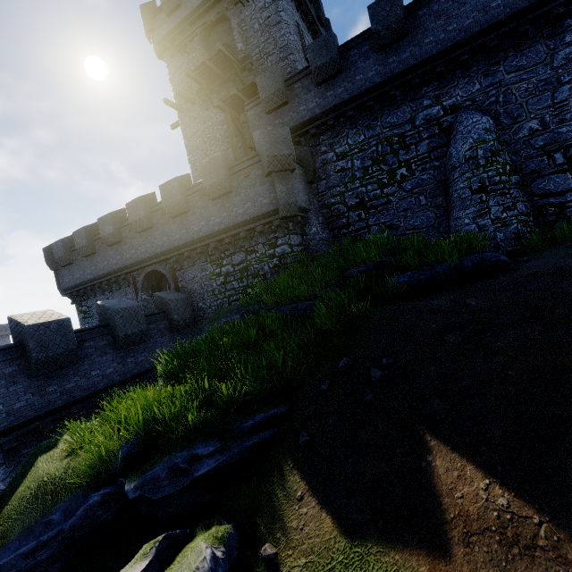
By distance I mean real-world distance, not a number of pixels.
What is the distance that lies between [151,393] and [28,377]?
6590 millimetres

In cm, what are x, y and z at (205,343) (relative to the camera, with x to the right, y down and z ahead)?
(-237, 169, 838)

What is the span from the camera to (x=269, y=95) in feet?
49.7

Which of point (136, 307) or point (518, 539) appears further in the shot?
point (136, 307)

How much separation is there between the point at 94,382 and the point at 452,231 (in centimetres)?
1631

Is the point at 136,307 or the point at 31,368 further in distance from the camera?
the point at 136,307

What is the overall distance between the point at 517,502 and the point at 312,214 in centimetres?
1320

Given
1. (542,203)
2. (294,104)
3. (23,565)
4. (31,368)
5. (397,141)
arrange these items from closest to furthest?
(23,565) < (31,368) < (542,203) < (397,141) < (294,104)

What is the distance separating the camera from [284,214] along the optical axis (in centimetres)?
1307

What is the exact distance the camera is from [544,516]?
3303 millimetres

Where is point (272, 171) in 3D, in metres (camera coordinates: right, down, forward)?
(-0.62, -5.11, 12.72)

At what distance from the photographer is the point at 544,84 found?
11.1 meters

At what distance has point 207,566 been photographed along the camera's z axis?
3434mm

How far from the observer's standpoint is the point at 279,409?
20.8 feet

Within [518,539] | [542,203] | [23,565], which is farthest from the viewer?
[542,203]

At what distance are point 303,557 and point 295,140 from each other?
16334mm

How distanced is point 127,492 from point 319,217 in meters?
13.3

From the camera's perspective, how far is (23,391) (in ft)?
31.5

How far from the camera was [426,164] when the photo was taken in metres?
13.1

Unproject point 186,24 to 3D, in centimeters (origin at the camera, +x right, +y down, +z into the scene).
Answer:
(-692, -1815, 1986)

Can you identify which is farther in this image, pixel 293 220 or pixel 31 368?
pixel 293 220

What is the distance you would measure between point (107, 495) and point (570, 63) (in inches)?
763

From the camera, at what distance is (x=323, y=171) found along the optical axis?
50.2 ft
